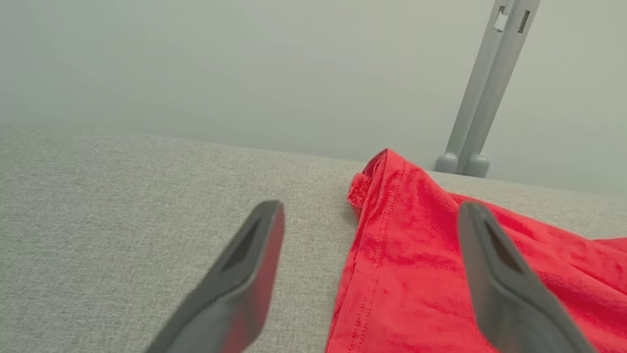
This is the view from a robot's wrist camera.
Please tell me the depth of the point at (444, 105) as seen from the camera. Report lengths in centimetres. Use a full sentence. From where the picture was taken, the point at (444, 105) is about 70.7 centimetres away.
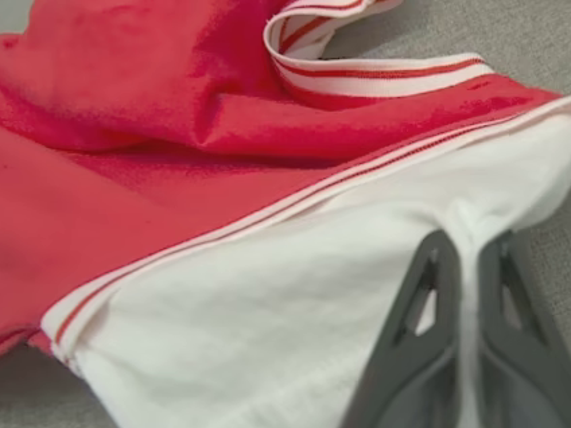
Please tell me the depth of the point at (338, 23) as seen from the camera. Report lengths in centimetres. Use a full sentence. From where the picture was taken, the point at (338, 23) is about 26.8 centimetres away.
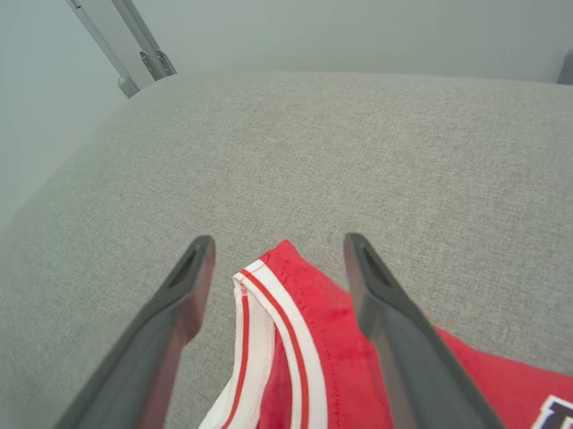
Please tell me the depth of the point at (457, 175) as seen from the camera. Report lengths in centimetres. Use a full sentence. From where the picture was taken, the point at (457, 175) is about 24.4 centimetres away.
